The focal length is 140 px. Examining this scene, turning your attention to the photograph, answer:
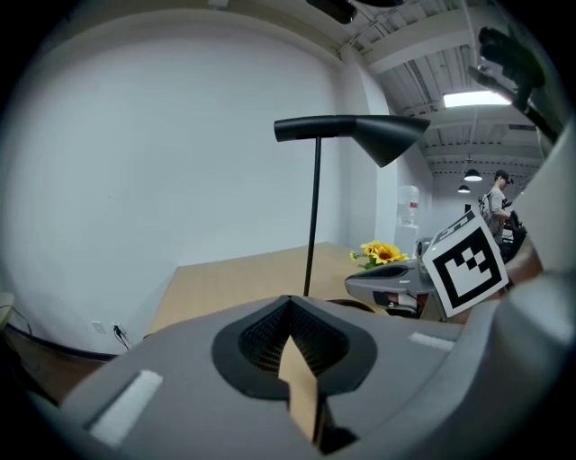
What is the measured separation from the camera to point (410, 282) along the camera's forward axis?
0.355 feet

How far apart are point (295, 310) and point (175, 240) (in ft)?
2.32

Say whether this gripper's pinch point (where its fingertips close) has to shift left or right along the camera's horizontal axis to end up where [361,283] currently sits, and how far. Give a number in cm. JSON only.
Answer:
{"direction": "right", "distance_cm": 8.9}

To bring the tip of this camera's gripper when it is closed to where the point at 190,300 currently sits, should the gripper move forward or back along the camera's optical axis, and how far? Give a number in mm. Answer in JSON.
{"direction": "forward", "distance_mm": 228}

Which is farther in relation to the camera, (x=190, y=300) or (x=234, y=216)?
(x=234, y=216)

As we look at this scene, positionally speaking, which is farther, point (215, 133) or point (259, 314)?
point (215, 133)

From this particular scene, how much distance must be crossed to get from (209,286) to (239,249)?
295 mm

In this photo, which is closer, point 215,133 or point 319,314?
point 319,314

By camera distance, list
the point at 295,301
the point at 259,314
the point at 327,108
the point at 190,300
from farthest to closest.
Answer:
1. the point at 327,108
2. the point at 190,300
3. the point at 295,301
4. the point at 259,314

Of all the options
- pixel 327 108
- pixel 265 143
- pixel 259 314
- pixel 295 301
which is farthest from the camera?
pixel 327 108

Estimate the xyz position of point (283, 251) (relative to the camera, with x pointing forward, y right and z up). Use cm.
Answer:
(81.1, -3.1, -13.6)

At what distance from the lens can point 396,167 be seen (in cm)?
106.0

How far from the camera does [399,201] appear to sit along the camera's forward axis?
4.384 feet

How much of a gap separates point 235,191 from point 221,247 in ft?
0.97

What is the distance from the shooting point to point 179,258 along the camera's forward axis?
558 millimetres

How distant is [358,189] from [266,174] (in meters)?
0.76

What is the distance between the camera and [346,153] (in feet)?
3.32

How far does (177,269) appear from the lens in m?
0.52

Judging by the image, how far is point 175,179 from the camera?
50.3cm

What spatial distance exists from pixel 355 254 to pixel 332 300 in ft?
0.52

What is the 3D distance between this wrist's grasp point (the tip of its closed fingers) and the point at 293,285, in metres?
0.38

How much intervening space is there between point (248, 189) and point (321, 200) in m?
0.51

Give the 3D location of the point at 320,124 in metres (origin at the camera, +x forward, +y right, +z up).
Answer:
(0.207, 0.059, 0.190)

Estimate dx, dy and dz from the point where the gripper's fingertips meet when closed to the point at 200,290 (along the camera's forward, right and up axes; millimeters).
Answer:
(284, -309, -160)

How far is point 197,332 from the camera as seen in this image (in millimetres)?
48

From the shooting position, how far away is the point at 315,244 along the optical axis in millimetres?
929

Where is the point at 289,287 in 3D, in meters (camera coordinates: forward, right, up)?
(0.443, 0.004, -0.201)
